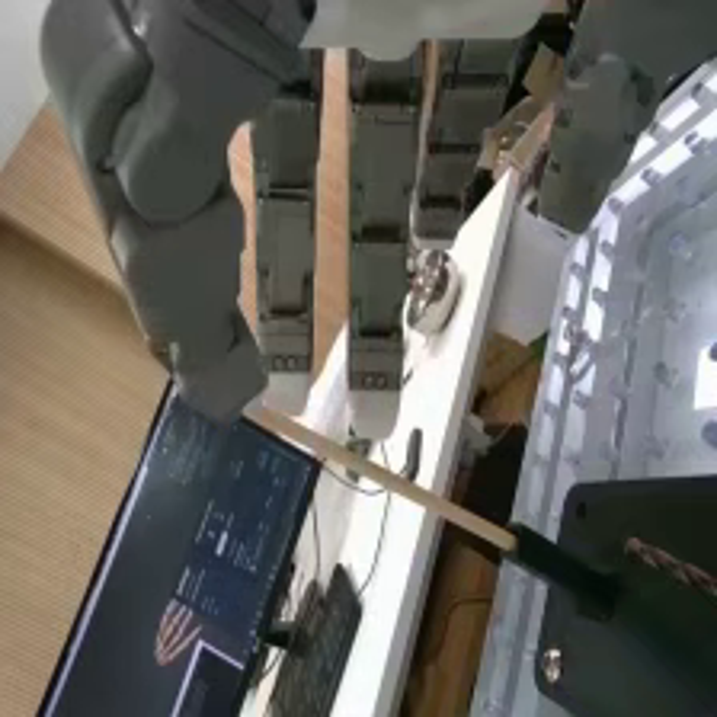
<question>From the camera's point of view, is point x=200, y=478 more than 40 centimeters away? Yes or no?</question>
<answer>Yes.</answer>
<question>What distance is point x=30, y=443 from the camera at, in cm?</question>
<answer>225 centimeters.</answer>
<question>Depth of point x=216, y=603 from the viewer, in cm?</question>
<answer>79 centimeters.</answer>
